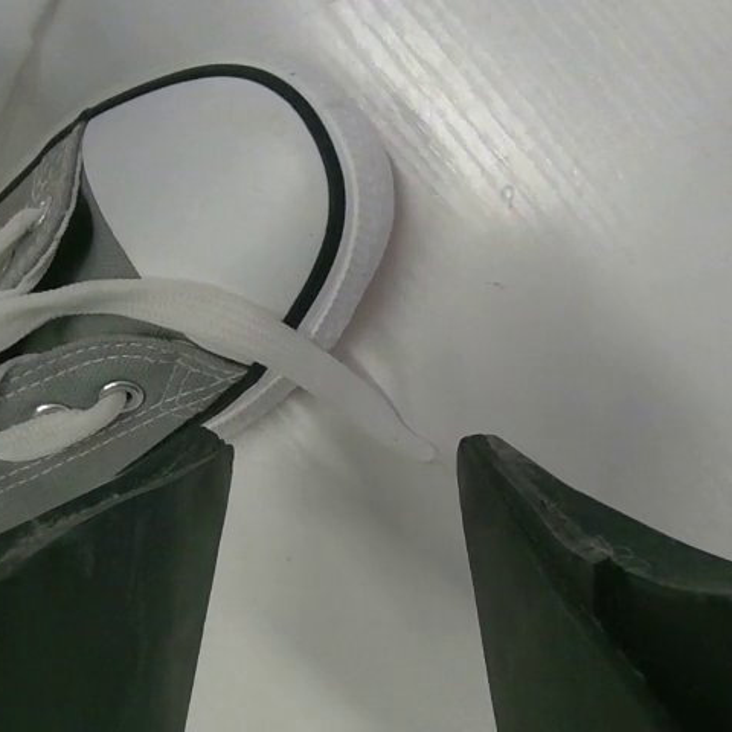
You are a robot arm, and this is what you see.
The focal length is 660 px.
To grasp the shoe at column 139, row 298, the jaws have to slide left.
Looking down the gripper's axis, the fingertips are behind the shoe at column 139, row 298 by 2.4 cm.
